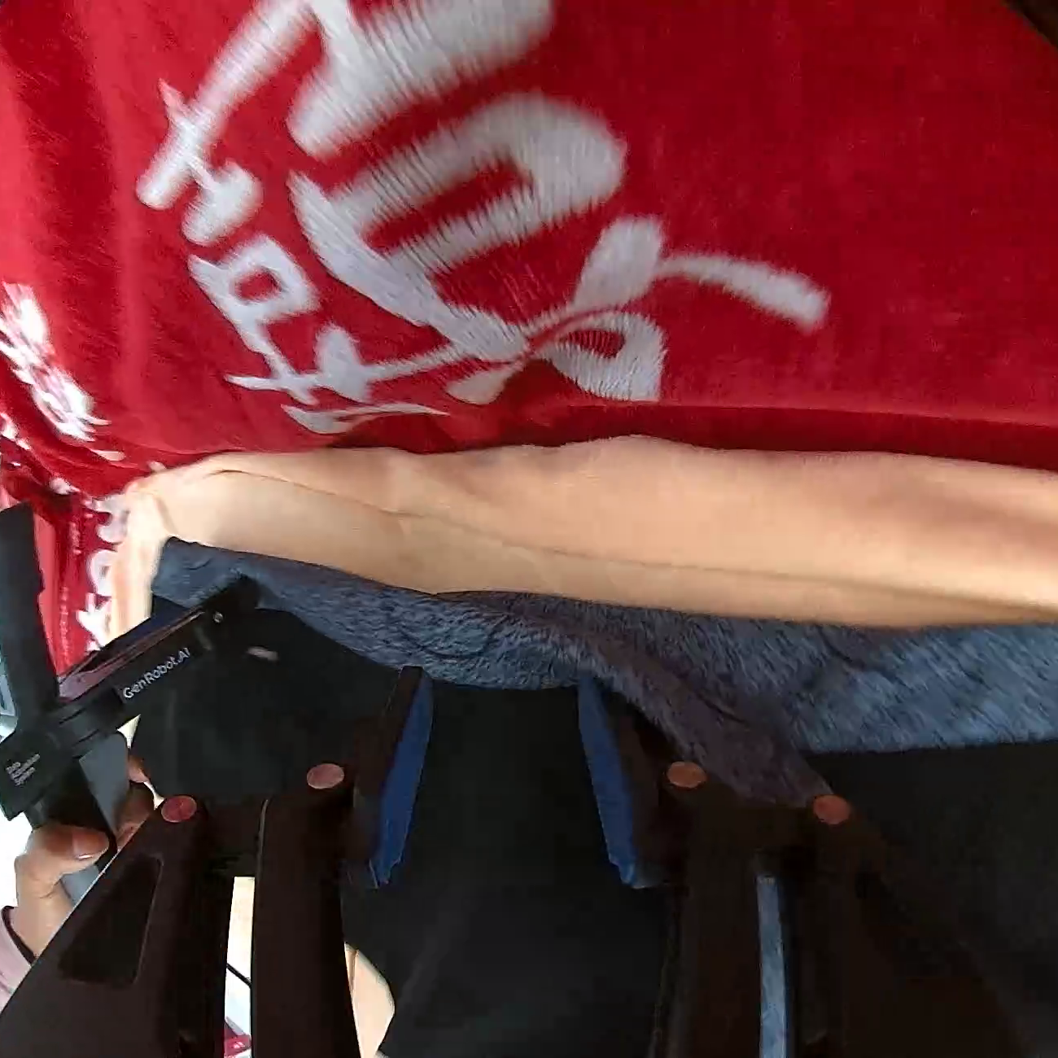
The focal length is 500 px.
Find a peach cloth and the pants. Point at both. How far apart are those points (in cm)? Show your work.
Peach cloth: at (679, 522), depth ≈ 13.9 cm
Pants: at (516, 937), depth ≈ 12.8 cm
Difference in the image plane ≈ 14.1 cm
Depth difference = 13.9 - 12.8 = 1.1 cm
Straight-line distance = sqrt(difference in the image plane^2 + depth difference^2) = sqrt(14.1^2 + 1.1^2) = 14.1 cm
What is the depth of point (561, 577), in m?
0.163
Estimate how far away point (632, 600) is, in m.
0.148
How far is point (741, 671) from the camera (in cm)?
12.2
